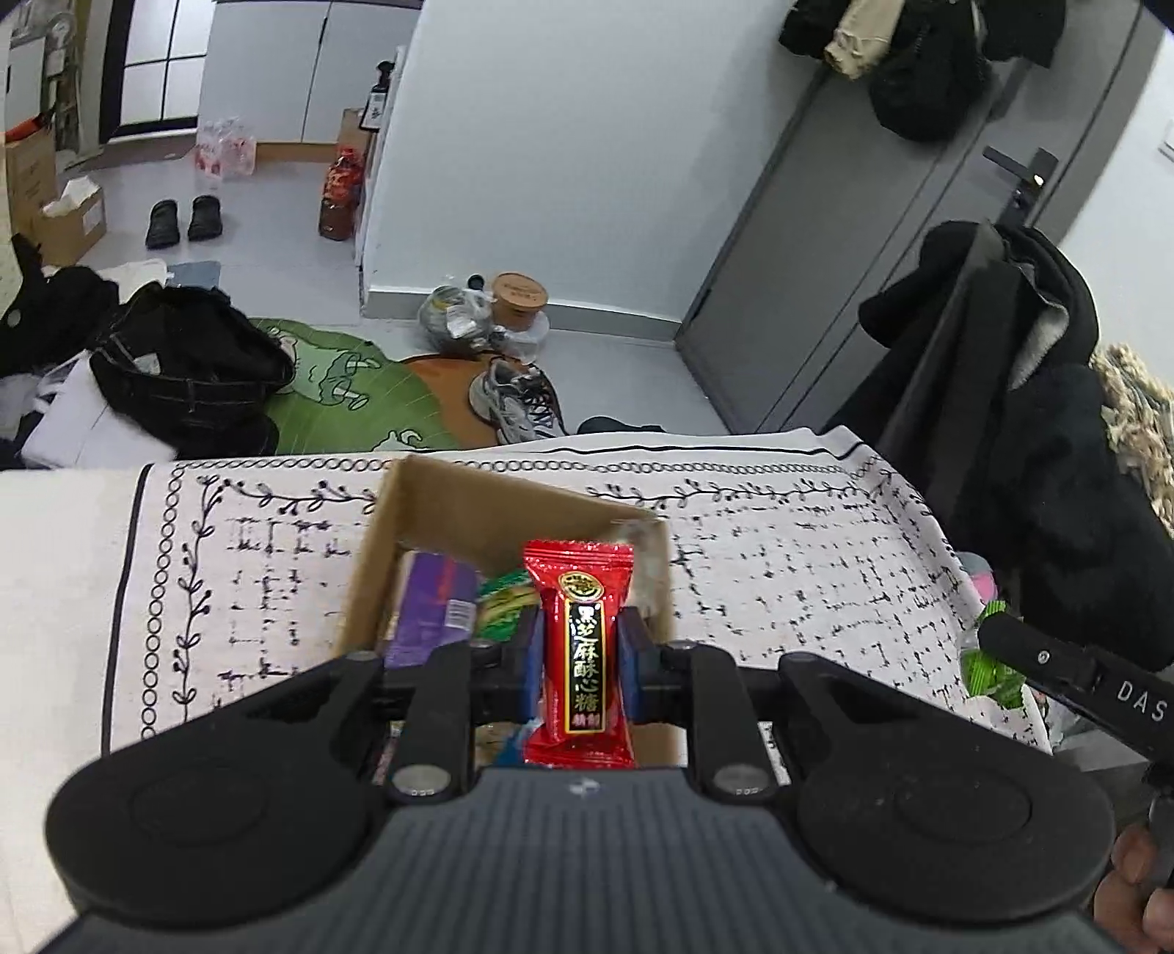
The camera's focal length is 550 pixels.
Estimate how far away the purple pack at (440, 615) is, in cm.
29.6
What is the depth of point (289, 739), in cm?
6.2
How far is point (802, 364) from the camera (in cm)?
119.5
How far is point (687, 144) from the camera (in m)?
1.119
